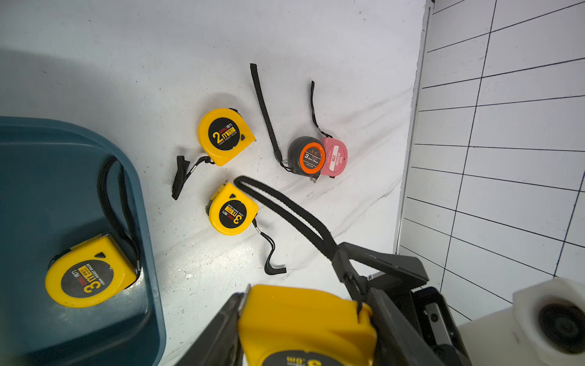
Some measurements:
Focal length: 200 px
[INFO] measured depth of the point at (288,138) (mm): 317
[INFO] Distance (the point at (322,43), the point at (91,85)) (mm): 291
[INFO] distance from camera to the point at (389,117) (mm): 450
